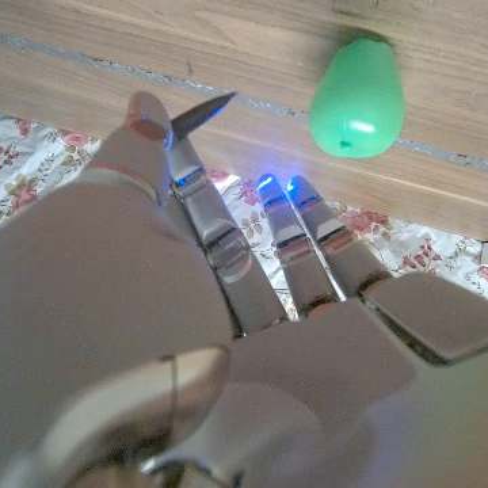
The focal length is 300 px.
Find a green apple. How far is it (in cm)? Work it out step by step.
Position in the image: (357, 103)
Endpoints: (313, 96), (403, 96)
Size in pixels = 403 − 313 = 90 px
Actual size ≈ 6.2 cm
Depth = focal length × actual size ÷ size in pixels = 300 × 6.2 ÷ 90 = 20.7 cm
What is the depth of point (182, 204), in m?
0.137
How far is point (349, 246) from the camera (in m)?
0.128
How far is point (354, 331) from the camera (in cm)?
6.6
